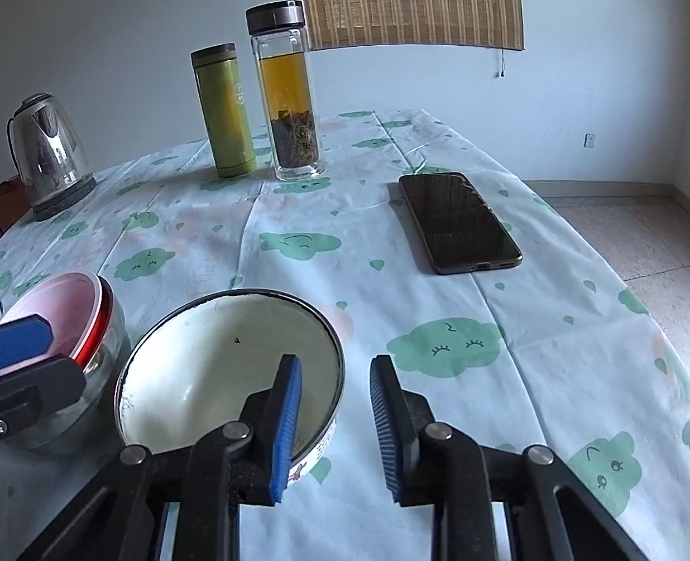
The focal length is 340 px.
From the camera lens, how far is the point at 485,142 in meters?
1.741

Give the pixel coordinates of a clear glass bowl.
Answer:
(97, 373)

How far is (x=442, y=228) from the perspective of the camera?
0.913 feet

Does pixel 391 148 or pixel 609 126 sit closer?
pixel 391 148

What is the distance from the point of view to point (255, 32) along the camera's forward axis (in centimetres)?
29.4

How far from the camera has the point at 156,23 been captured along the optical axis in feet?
3.858

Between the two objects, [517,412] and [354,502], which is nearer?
[354,502]

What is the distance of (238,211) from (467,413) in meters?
0.290

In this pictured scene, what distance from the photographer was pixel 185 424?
0.498 feet

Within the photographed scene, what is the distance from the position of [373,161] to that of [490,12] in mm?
1696

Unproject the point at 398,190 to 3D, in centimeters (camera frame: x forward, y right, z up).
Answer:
(35.1, 5.7, 9.5)

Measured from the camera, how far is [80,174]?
504mm

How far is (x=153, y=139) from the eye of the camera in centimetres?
158.1

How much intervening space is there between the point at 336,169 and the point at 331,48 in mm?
1448

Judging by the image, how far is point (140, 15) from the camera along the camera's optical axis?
1.122m

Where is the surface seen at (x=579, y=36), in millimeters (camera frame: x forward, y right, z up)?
(1278, 1413, 1433)

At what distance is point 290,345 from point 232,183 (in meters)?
0.321

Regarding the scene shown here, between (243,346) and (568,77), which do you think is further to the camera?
(568,77)
